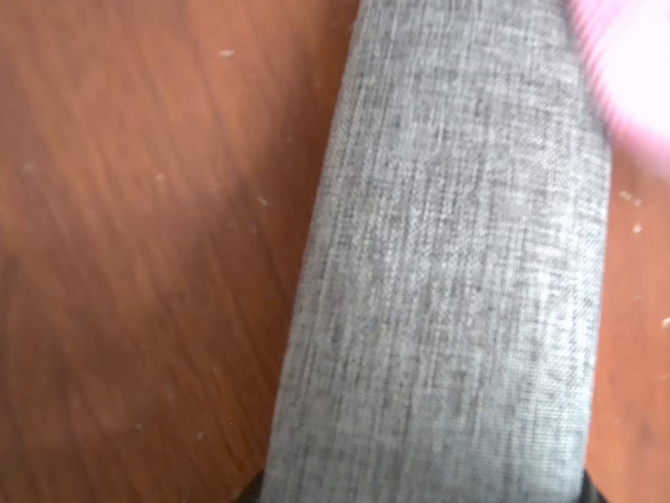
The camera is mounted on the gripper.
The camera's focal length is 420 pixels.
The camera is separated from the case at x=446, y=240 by 7.6 cm.
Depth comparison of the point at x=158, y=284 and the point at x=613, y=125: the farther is the point at x=158, y=284.
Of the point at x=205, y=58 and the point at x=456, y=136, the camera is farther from the point at x=205, y=58.
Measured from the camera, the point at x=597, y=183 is 7.6 cm away.
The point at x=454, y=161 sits 7.6 cm from the camera.
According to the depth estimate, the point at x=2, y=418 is 8.9 cm from the camera.
